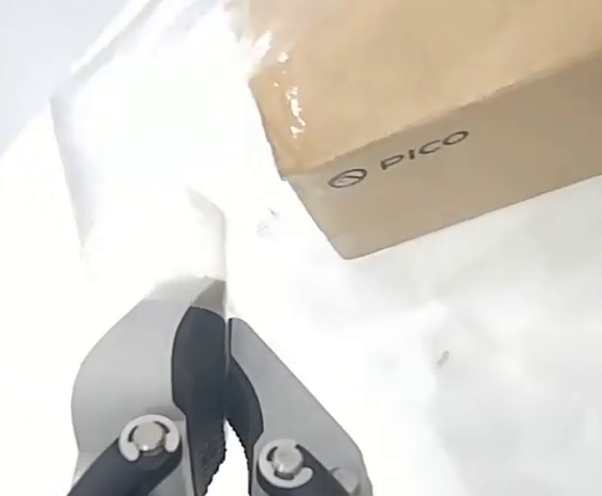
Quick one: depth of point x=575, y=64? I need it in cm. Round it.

22 cm.

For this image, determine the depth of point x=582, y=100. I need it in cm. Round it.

25 cm.

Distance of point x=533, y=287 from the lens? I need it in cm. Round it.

36 cm.

